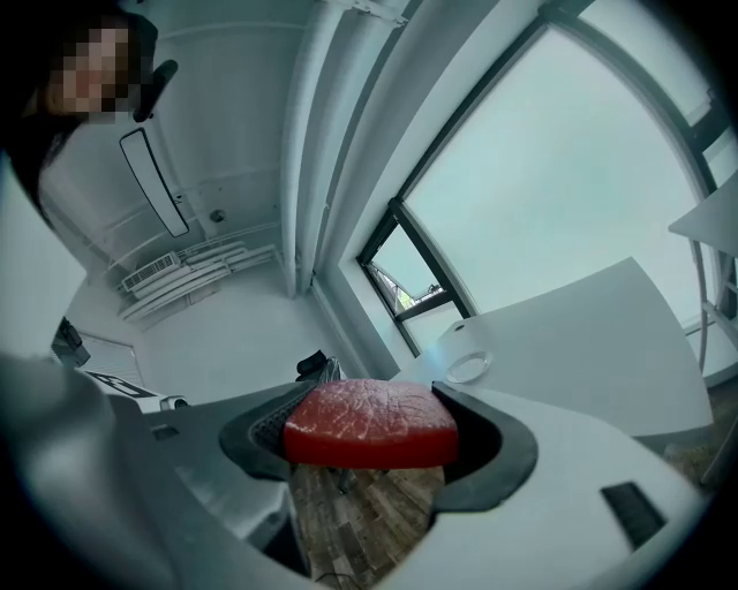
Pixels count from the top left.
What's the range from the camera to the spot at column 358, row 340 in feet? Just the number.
8.1
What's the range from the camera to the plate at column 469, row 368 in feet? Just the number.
1.5
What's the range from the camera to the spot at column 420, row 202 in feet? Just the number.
3.9
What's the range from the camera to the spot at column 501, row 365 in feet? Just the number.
1.2
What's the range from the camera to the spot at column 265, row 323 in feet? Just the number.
7.7
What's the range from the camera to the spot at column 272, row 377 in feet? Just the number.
7.1
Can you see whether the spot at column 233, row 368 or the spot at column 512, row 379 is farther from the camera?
spot at column 233, row 368
